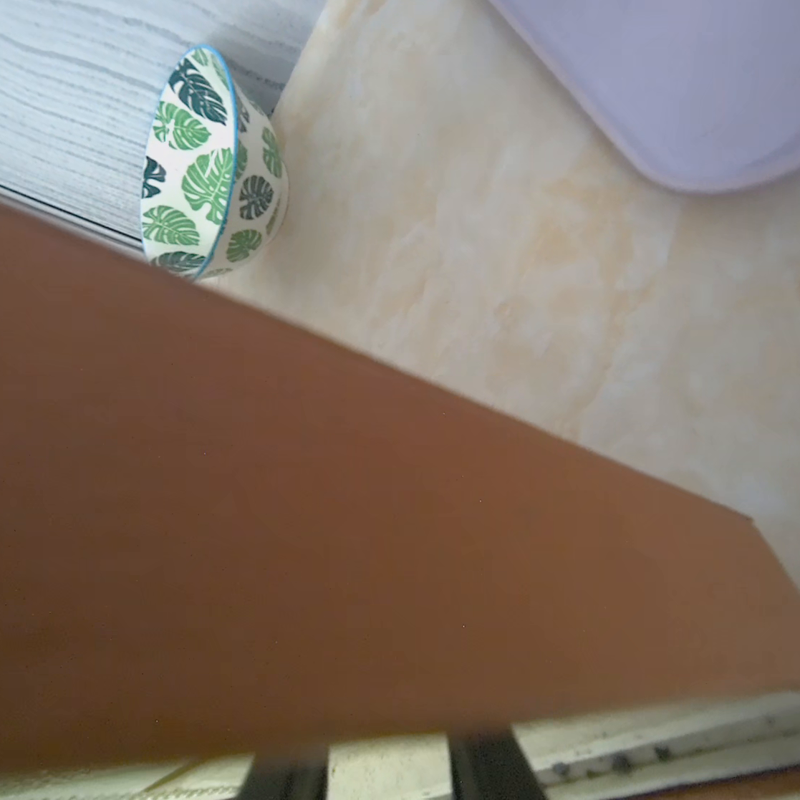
With 40 cm more along my pointing direction, would I still be short of the leaf-patterned bowl at (x=213, y=145)? Write 1 for yes and 0 for no.
0
Lateral offset direction of the leaf-patterned bowl at (x=213, y=145) relative to the TCP: left or right? Tell me briefly.
Left, judging by the image.
How far vertically does the leaf-patterned bowl at (x=213, y=145) sit from the gripper's forward line, in the gripper's own frame? Tell me briefly.
8.6 cm up in the wrist view.
